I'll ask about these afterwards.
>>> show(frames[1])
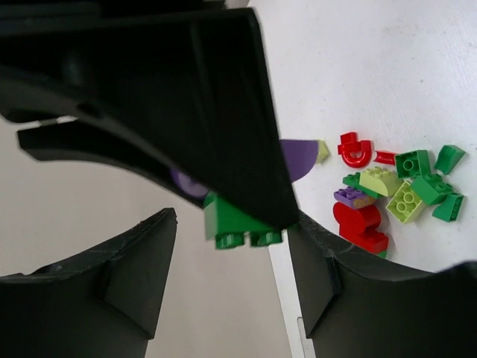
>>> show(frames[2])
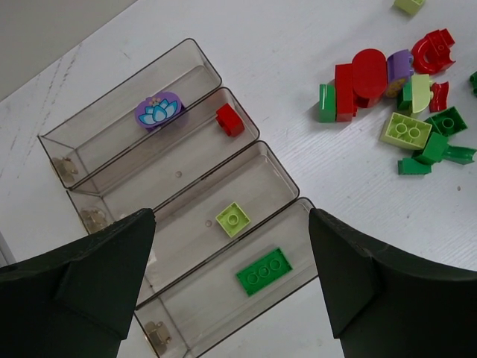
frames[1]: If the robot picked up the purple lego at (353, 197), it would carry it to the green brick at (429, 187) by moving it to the right in the frame.
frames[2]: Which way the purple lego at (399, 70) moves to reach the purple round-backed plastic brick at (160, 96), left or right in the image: left.
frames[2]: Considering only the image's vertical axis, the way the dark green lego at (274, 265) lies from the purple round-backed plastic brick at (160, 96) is down.
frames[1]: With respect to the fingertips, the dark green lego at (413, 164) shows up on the right side of the frame.
